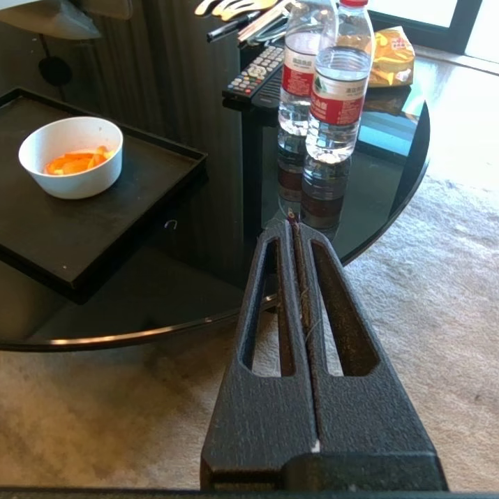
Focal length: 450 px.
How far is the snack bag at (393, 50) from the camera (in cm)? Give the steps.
Physical span ≈ 10.1 cm
Opposite edges: (390, 87), (396, 27)
Span in pixels = √((396 - 390)² + (87 - 27)²) = 60 px
Distance from the camera = focal length · physical span / span in pixels = 450 · 10.1 / 60 = 75.8 cm
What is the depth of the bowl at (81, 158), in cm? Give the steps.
Physical span ≈ 12.2 cm
Opposite edges: (19, 158), (122, 158)
Span in pixels = 122 - 19 = 103 px
Distance from the camera = focal length · physical span / span in pixels = 450 · 12.2 / 103 = 53.3 cm
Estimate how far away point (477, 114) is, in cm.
149.9
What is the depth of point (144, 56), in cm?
80.0
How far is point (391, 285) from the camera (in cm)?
100.9
